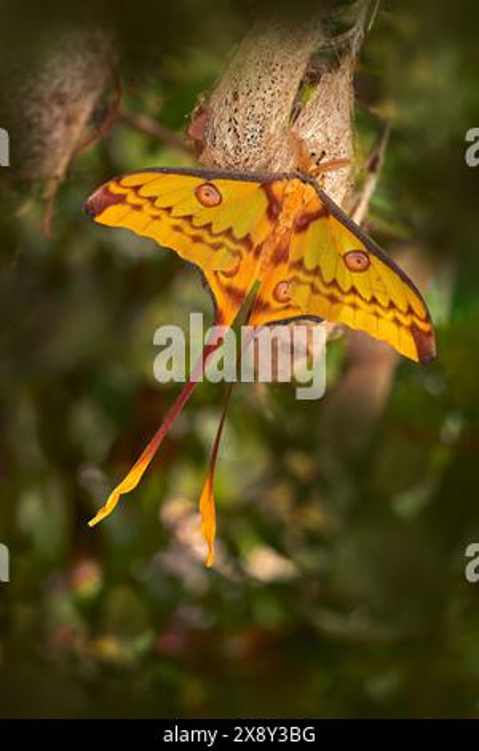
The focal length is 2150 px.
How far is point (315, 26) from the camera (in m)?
0.992
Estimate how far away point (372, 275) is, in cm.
102.3
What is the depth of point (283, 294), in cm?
103.2
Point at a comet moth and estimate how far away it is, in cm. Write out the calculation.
Position in the image: (269, 261)
Edges: (90, 200), (431, 334)
Size in the image = √((431 - 90)² + (334 - 200)²) = 366 px
Real size ≈ 17.5 cm
Depth = focal length · real size / size in the image = 2150 · 17.5 / 366 = 102.8 cm
